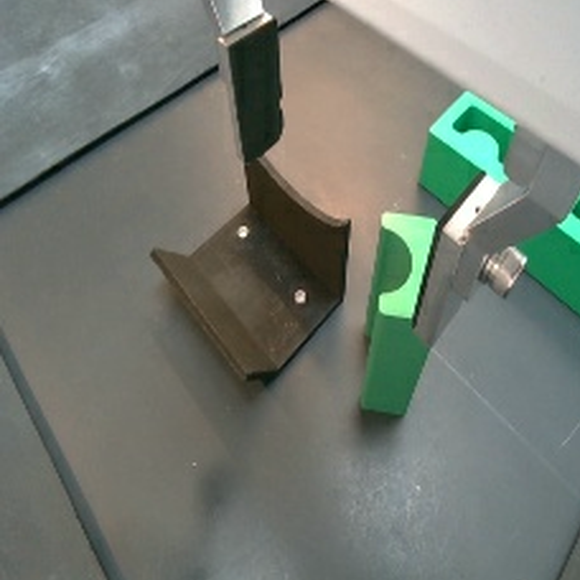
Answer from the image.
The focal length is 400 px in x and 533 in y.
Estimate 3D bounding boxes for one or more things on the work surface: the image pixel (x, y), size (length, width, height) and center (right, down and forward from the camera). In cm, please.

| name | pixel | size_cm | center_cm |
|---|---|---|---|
| green plastic block | [395, 362] | [5.9, 3.5, 10.1] | [7.0, 2.0, 27.0] |
| black metal bracket | [273, 273] | [11.8, 10.5, 6.0] | [-3.3, -1.2, 32.3] |

